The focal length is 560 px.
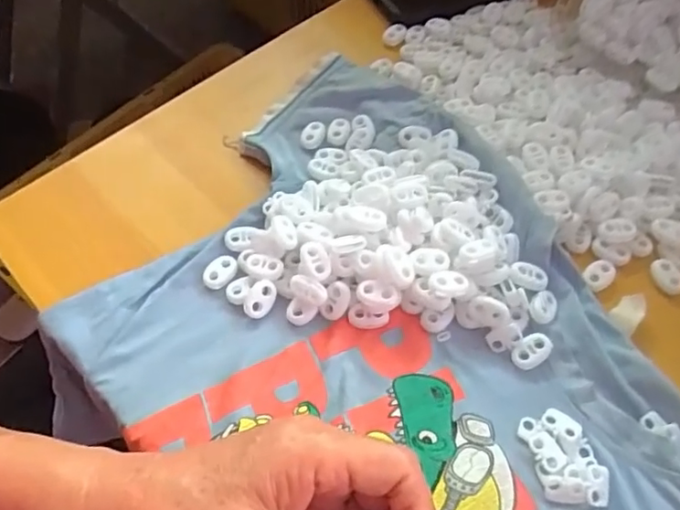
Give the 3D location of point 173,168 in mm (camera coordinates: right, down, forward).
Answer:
(-117, -61, 395)

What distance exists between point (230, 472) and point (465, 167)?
0.223 metres

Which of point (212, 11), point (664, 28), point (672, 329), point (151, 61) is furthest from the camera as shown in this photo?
point (212, 11)

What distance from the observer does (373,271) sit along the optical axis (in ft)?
1.025

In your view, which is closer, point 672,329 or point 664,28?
point 672,329

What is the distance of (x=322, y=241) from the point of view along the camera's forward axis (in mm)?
321

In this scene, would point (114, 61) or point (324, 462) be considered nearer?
point (324, 462)

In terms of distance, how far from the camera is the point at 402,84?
0.399m

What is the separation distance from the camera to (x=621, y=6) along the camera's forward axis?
15.87 inches

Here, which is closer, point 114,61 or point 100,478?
point 100,478

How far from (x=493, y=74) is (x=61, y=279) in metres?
0.341

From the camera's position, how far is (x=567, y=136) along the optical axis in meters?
0.364

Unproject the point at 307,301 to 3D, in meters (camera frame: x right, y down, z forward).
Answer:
(-0.018, 0.026, 0.315)

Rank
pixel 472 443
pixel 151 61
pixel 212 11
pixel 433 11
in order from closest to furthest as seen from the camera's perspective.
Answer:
1. pixel 472 443
2. pixel 433 11
3. pixel 151 61
4. pixel 212 11

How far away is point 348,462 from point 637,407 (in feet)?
0.545

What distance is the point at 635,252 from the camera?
13.29 inches

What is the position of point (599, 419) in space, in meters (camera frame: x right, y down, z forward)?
(0.132, 0.083, 0.285)

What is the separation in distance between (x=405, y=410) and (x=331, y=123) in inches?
7.90

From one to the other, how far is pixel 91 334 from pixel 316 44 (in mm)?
274

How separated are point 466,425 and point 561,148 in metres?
0.188

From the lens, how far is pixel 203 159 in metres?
0.396

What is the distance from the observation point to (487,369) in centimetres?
30.5

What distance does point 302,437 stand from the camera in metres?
0.216
